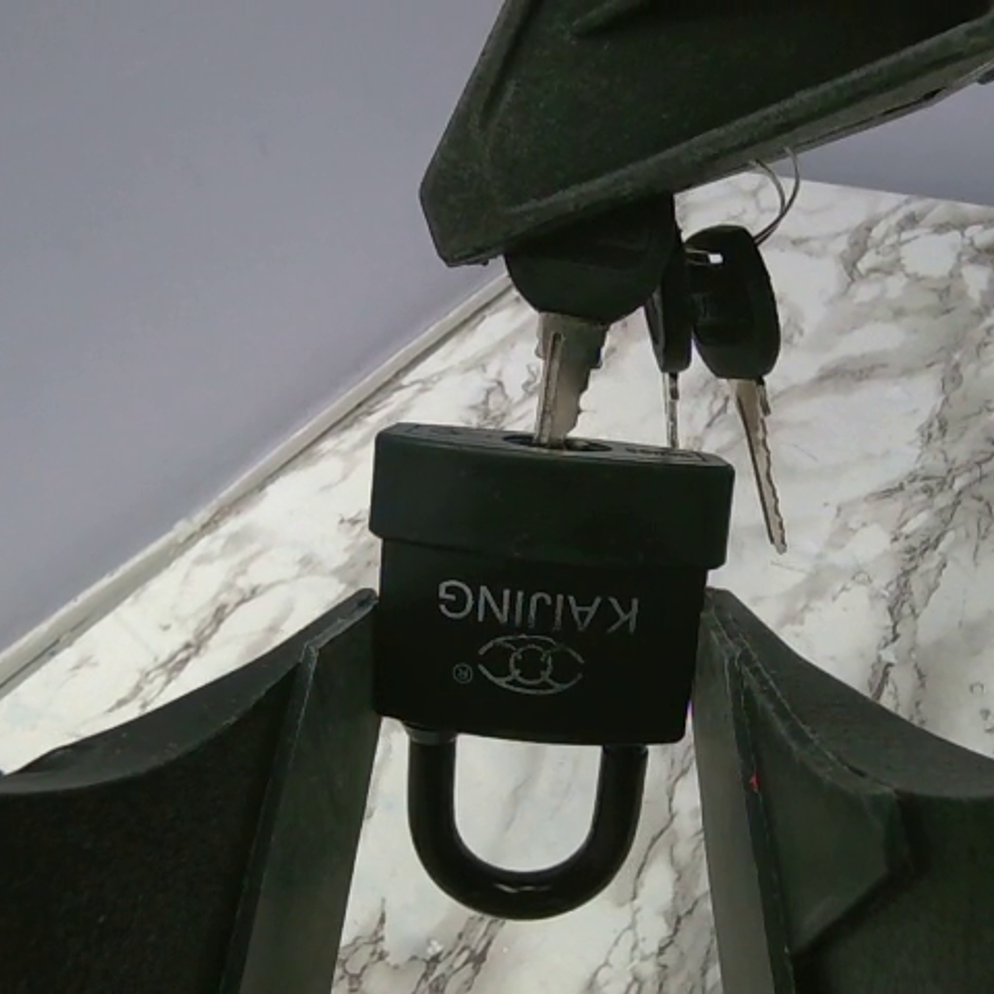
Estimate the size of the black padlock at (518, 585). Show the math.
Real size ≈ 5.0 cm
Opposite edges: (381, 572), (701, 604)
Size in the image = sqrt((701 - 381)^2 + (604 - 572)^2) = 322 px
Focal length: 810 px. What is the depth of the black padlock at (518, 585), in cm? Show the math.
Distance from the camera = focal length * real size / size in the image = 810 * 5.0 / 322 = 12.6 cm
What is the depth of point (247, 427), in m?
0.57
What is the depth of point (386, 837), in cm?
35.3
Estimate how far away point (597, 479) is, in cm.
12.3
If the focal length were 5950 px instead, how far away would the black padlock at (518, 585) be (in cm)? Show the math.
Distance from the camera = focal length * real size / size in the image = 5950 * 5.0 / 322 = 92.4 cm
